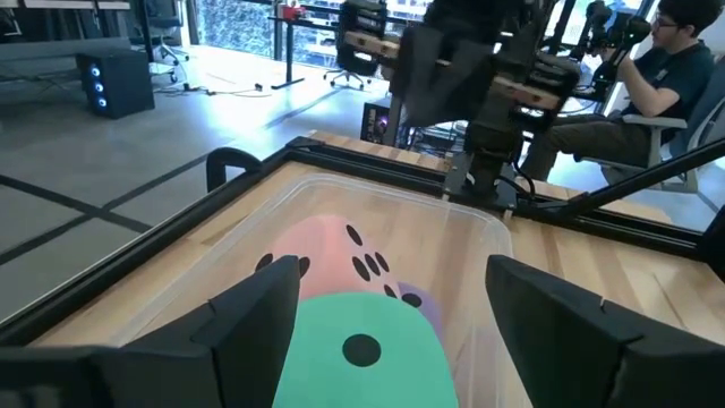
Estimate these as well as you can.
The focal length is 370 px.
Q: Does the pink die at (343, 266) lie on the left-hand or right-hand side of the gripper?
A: left
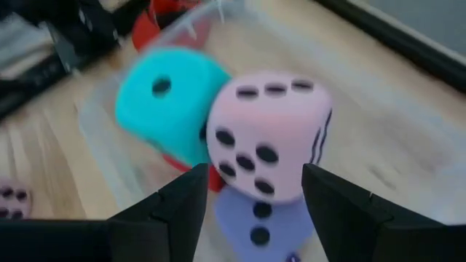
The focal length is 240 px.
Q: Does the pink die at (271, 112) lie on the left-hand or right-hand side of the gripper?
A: right
